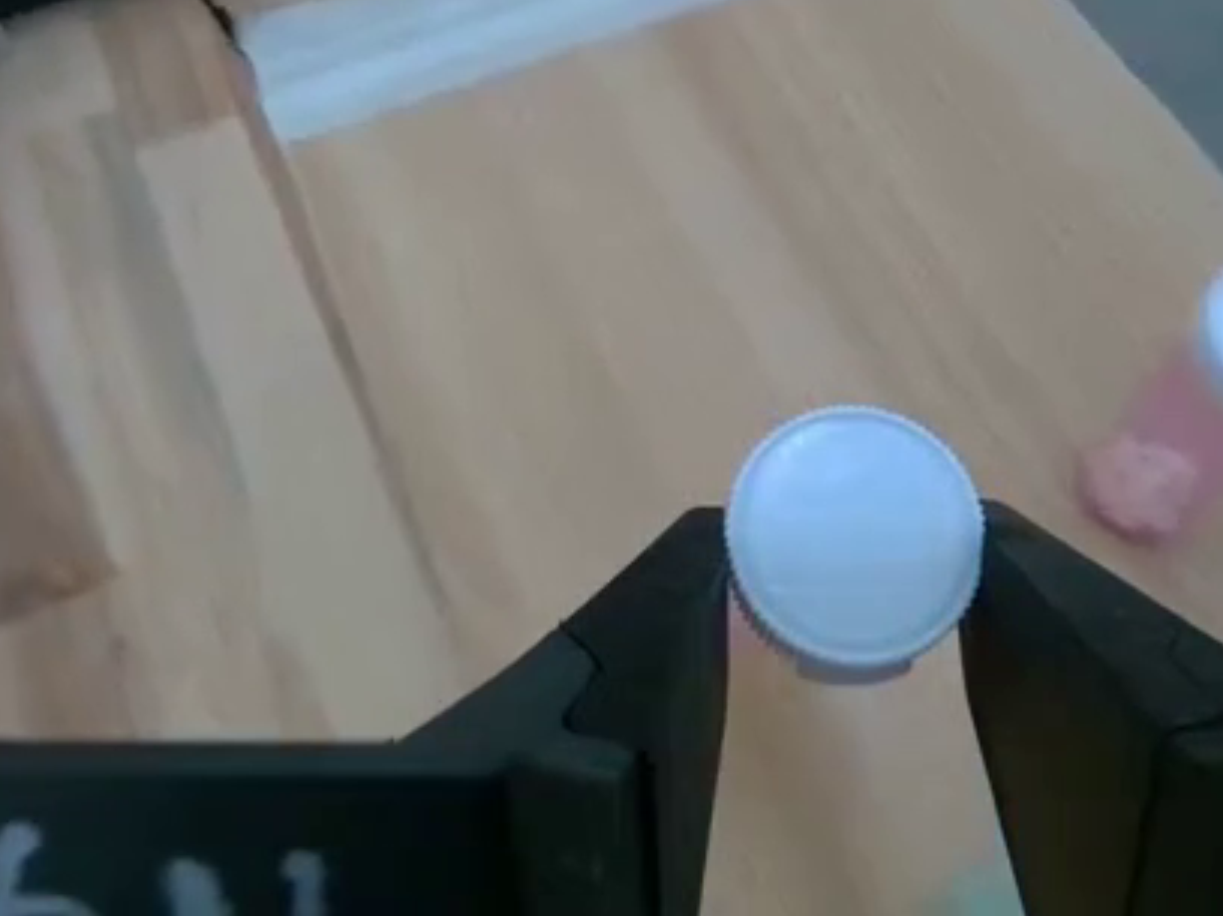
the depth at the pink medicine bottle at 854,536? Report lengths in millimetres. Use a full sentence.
The z-distance from the camera to the pink medicine bottle at 854,536 is 95 mm.
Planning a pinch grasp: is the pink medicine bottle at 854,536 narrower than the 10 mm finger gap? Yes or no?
no
